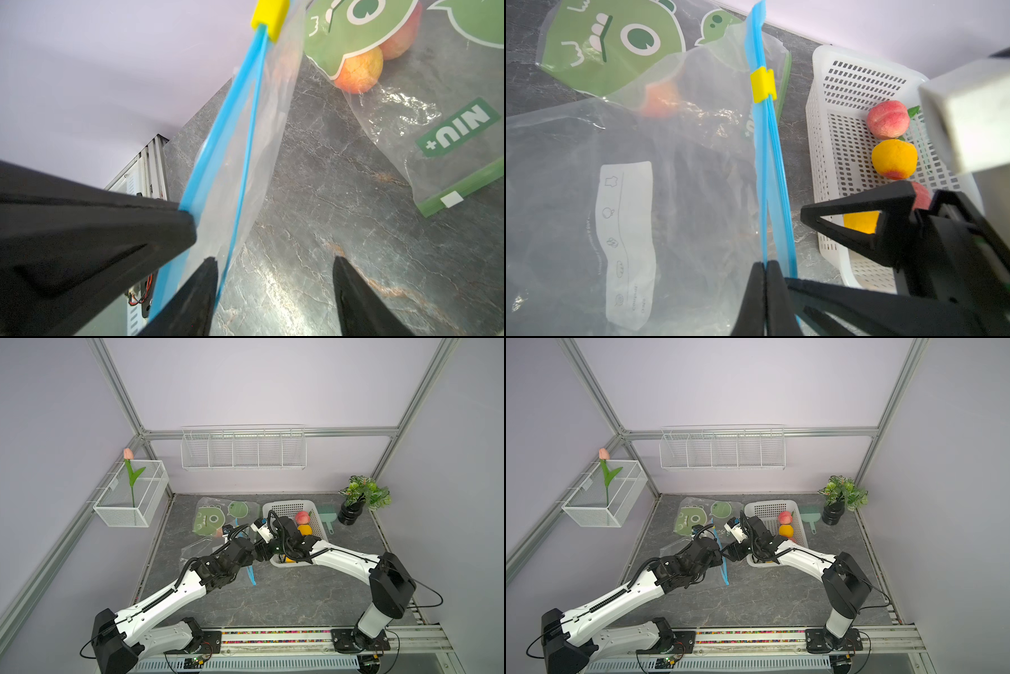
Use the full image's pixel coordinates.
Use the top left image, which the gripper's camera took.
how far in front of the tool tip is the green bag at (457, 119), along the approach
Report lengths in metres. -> 0.155
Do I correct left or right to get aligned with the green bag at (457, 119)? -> right
